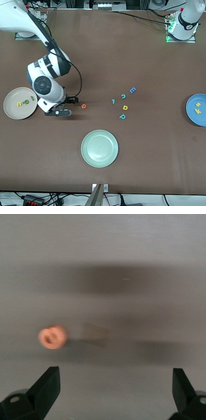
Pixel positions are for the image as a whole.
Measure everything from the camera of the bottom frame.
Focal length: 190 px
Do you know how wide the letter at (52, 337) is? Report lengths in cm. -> 2.9 cm
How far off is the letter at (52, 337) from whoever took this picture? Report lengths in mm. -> 207 mm
